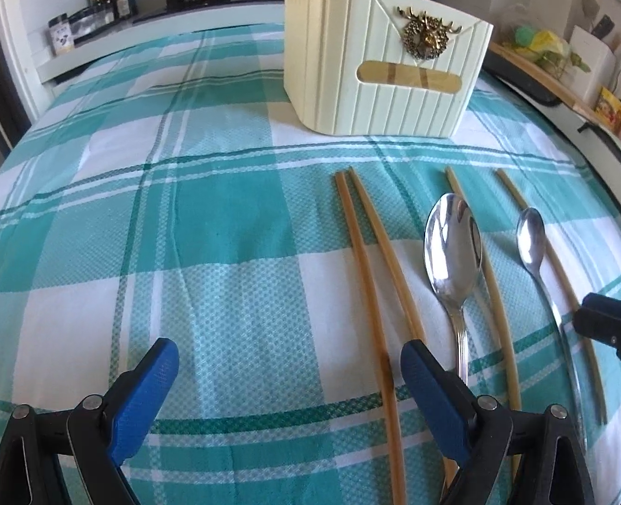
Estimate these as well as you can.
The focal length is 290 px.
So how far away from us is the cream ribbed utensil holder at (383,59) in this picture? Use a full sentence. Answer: In this image, the depth of the cream ribbed utensil holder at (383,59) is roughly 16.6 cm.
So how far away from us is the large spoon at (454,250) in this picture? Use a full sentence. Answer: In this image, the depth of the large spoon at (454,250) is roughly 14.0 cm.
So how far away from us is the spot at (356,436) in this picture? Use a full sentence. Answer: In this image, the depth of the spot at (356,436) is roughly 9.9 cm.
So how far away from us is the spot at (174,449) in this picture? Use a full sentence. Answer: In this image, the depth of the spot at (174,449) is roughly 8.7 cm.
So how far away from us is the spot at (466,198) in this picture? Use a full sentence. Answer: In this image, the depth of the spot at (466,198) is roughly 18.9 cm.
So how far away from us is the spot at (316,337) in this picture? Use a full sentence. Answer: In this image, the depth of the spot at (316,337) is roughly 12.4 cm.
